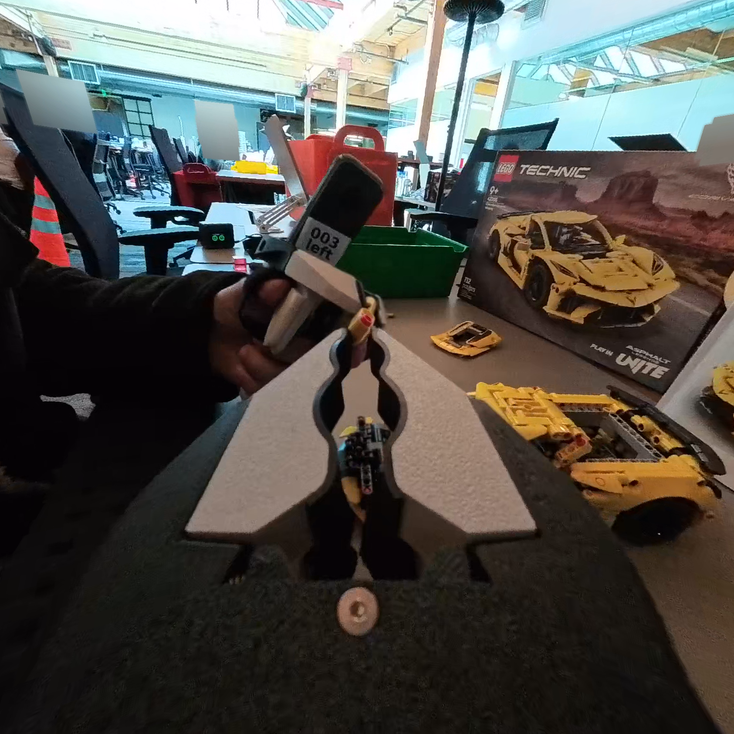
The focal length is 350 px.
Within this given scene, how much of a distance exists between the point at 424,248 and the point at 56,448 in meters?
0.579

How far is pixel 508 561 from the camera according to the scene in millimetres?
59

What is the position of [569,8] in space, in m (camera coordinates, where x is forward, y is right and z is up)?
(4.090, 2.338, 4.158)

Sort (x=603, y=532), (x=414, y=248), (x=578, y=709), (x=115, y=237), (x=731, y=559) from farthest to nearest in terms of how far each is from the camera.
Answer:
(x=115, y=237)
(x=414, y=248)
(x=731, y=559)
(x=603, y=532)
(x=578, y=709)

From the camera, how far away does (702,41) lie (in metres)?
3.662

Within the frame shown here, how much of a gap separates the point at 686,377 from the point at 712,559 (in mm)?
177

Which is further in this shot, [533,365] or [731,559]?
[533,365]

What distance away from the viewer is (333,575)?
8.21 inches

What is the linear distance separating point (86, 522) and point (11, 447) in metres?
0.110

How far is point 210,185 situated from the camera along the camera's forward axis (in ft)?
9.168

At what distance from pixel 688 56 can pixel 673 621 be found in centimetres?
591.5

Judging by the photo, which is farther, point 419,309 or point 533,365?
point 419,309

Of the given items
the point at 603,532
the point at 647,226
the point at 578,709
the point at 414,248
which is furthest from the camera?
the point at 414,248

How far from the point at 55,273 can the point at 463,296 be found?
61.8cm

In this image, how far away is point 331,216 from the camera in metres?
0.278

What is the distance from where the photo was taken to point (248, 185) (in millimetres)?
2896

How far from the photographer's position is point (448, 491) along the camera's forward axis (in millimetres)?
71

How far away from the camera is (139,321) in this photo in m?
0.289

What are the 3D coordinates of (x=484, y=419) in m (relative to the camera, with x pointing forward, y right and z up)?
(0.089, 0.030, -0.013)

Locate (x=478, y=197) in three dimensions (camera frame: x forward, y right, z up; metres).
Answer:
(1.358, 0.430, 0.656)

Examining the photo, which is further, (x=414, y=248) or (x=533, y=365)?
(x=414, y=248)

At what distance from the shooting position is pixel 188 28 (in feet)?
15.384

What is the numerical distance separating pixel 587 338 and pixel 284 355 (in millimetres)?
463
